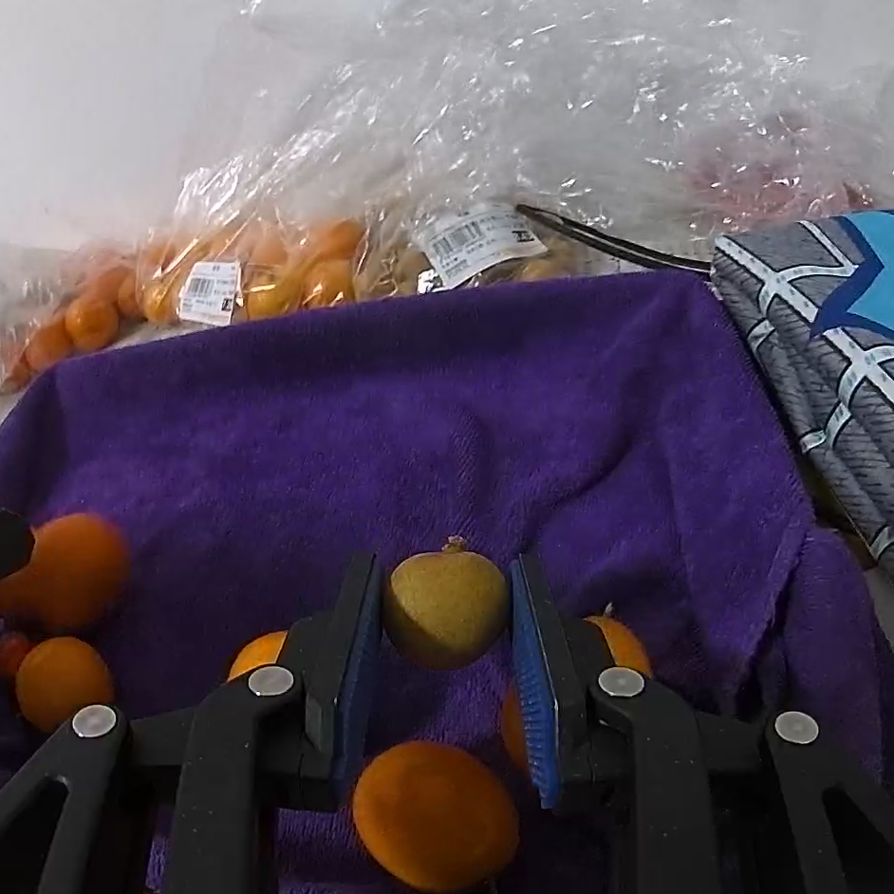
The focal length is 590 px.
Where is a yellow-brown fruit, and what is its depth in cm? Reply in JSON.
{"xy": [443, 607], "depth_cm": 10.5}
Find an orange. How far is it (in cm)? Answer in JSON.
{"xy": [435, 814], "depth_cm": 9.2}
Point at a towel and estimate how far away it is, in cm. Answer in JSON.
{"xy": [435, 432], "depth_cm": 21.2}
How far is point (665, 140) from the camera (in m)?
0.270
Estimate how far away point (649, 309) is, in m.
0.198
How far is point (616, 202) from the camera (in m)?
0.248
